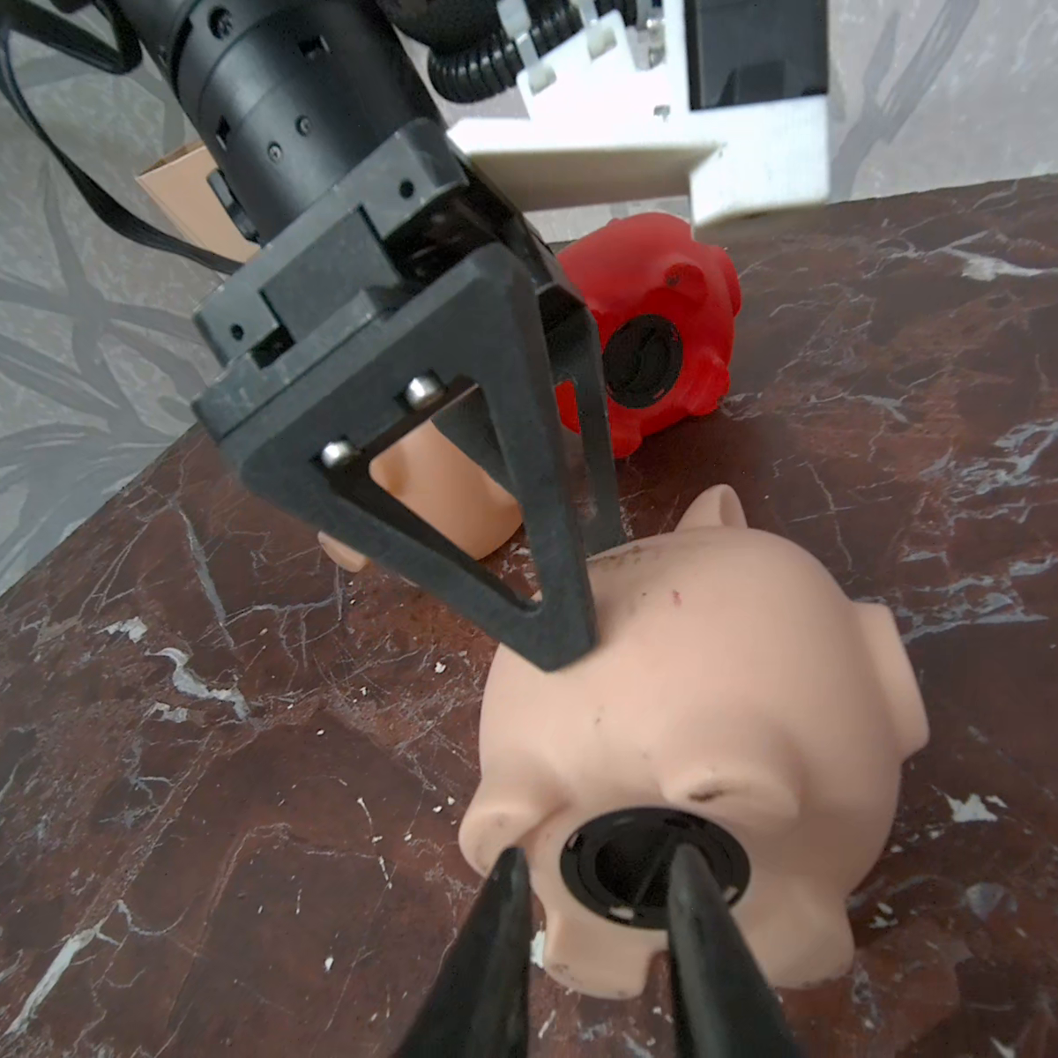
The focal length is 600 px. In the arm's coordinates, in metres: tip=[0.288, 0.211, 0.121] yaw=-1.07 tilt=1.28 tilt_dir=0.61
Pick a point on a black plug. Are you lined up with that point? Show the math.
Black plug: pixel (617, 867)
Going straight down, the gripper lands at: (731, 1014)
Error right in the image ≈ -0.008 m
Error up in the image ≈ 0.012 m
Image right, in the arm's axes = (cos(yaw), sin(yaw)) = (cos(-1.07), sin(-1.07)) = (0.480, -0.877)
Image up, in the arm's axes = (-sin(yaw), cos(yaw)) = (0.877, 0.480)
Move = error right × image right + error up × image up = -0.008 × (0.480, -0.877) + 0.012 × (0.877, 0.480) = (0.007, 0.013) m
Target = tip + move = (0.288, 0.211) + (0.007, 0.013) = (0.295, 0.224) m
Distance to move = √(0.007² + 0.013²) = 0.015 m
Lined up (within 0.02 m)? 0.015 < 0.02, so yes
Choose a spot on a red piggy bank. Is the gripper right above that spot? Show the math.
Red piggy bank: pixel (646, 273)
Going straight down, the gripper lands at: (731, 1014)
Error right in the image ≈ 0.018 m (measured in the arm's xy plane; from this camera angle, the point appears left of the landing spot)
Error up in the image ≈ 0.242 m
Image right, in the arm's axes = (cos(yaw), sin(yaw)) = (cos(-1.07), sin(-1.07)) = (0.480, -0.877)
Image up, in the arm's axes = (-sin(yaw), cos(yaw)) = (0.877, 0.480)
Move = error right × image right + error up × image up = 0.018 × (0.480, -0.877) + 0.242 × (0.877, 0.480) = (0.221, 0.100) m
Target = tip + move = (0.288, 0.211) + (0.221, 0.100) = (0.509, 0.311) m
Distance to move = √(0.221² + 0.100²) = 0.243 m
Lined up (within 0.02 m)? 0.243 ≥ 0.02, so no
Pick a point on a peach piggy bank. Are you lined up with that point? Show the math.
Peach piggy bank: pixel (700, 696)
Going straight down, the gripper lands at: (731, 1014)
Error right in the image ≈ 0.018 m (measured in the arm's xy plane; from this camera angle, the point appears left of the landing spot)
Error up in the image ≈ 0.033 m
Image right, in the arm's axes = (cos(yaw), sin(yaw)) = (cos(-1.07), sin(-1.07)) = (0.480, -0.877)
Image up, in the arm's axes = (-sin(yaw), cos(yaw)) = (0.877, 0.480)
Move = error right × image right + error up × image up = 0.018 × (0.480, -0.877) + 0.033 × (0.877, 0.480) = (0.038, 0.000) m
Target = tip + move = (0.288, 0.211) + (0.038, 0.000) = (0.326, 0.211) m
Distance to move = √(0.038² + 0.000²) = 0.038 m
Lined up (within 0.02 m)? 0.038 ≥ 0.02, so no
